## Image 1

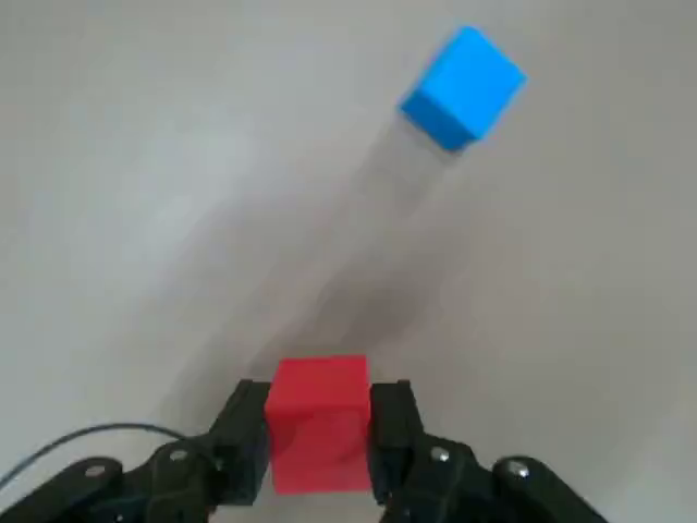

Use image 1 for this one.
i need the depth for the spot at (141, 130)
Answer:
7.4 inches
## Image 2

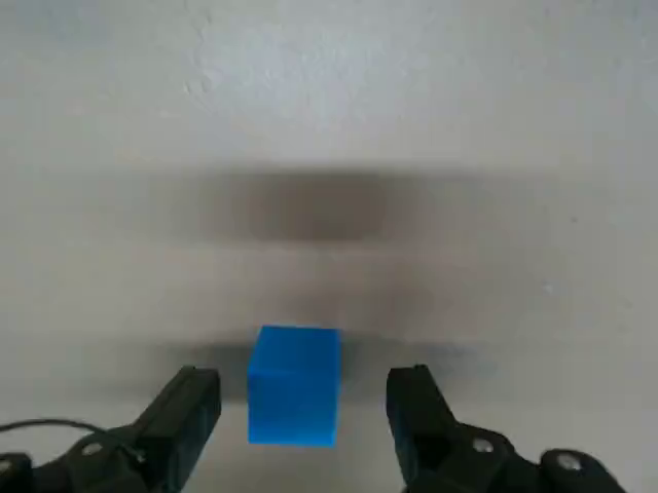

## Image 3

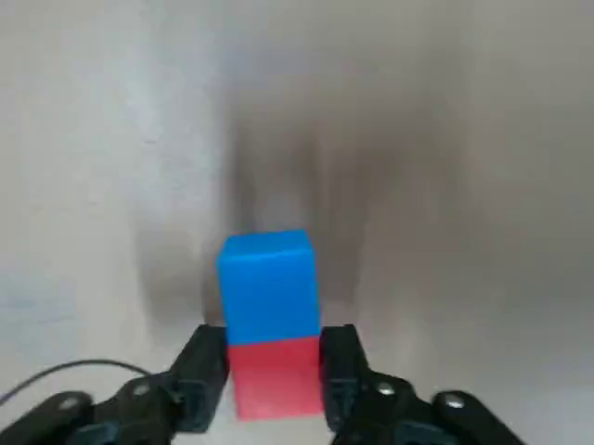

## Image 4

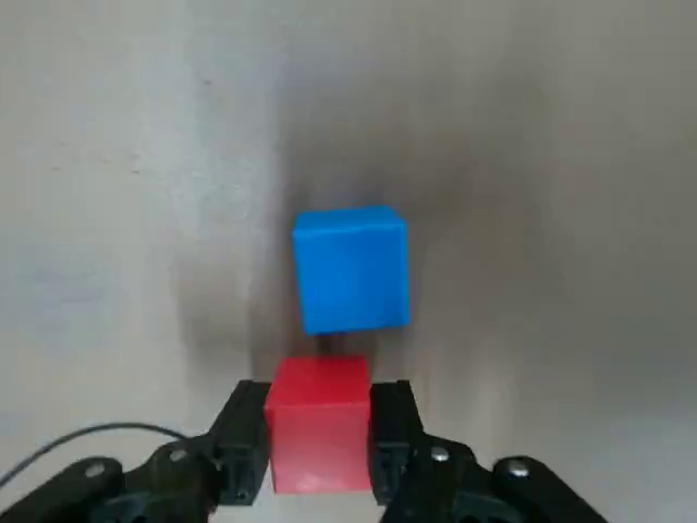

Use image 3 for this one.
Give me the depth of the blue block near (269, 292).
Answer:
5.2 inches
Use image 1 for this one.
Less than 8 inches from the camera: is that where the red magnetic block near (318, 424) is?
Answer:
yes
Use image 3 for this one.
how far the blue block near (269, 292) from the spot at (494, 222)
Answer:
4.4 inches
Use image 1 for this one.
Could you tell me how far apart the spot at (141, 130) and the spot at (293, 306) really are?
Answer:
4.2 inches
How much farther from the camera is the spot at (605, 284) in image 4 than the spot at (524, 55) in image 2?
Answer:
1.1 inches
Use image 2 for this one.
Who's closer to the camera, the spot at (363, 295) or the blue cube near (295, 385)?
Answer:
the blue cube near (295, 385)
